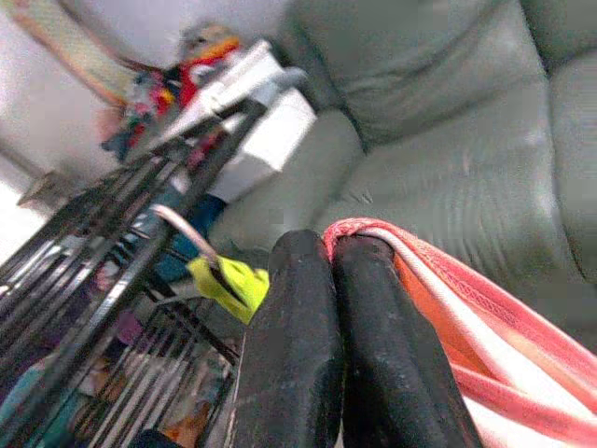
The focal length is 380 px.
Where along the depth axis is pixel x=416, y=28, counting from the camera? Estimated at 916 millimetres.
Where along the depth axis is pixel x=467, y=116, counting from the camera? That's 904 millimetres.
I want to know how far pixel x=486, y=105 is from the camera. It's about 889 millimetres away.
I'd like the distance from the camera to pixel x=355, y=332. Maybe 63 millimetres.
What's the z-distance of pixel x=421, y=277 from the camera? Somewhere near 94 millimetres.
